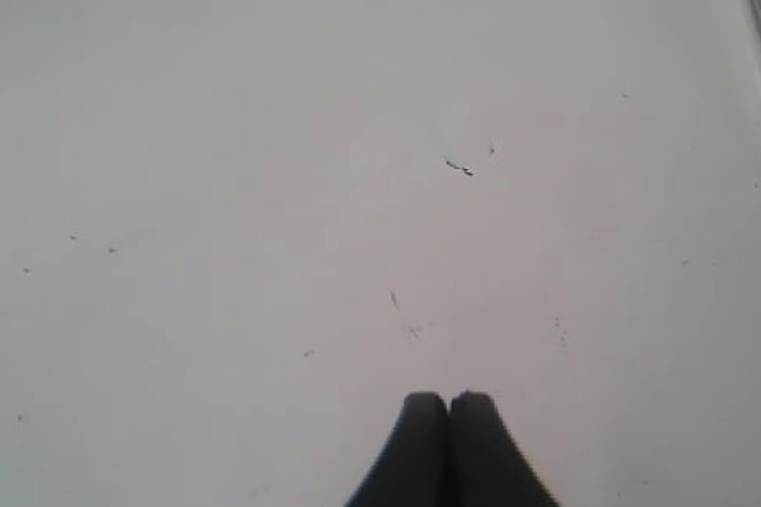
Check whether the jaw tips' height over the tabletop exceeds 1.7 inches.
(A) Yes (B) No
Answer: (A)
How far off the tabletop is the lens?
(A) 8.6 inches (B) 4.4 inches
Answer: (A)
